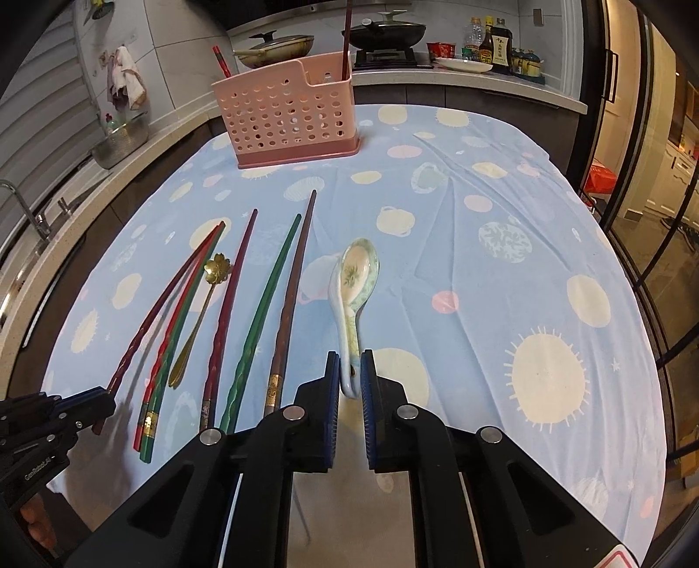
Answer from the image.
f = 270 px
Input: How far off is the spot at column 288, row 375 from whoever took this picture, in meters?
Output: 0.155
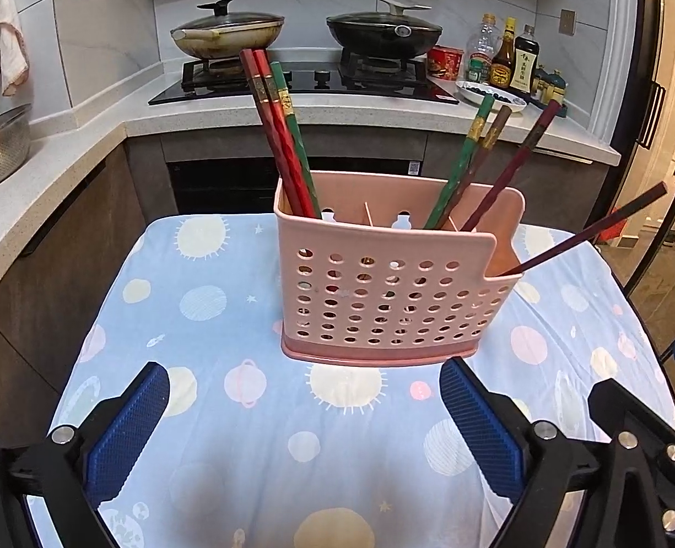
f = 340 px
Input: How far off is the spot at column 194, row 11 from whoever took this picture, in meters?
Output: 0.841
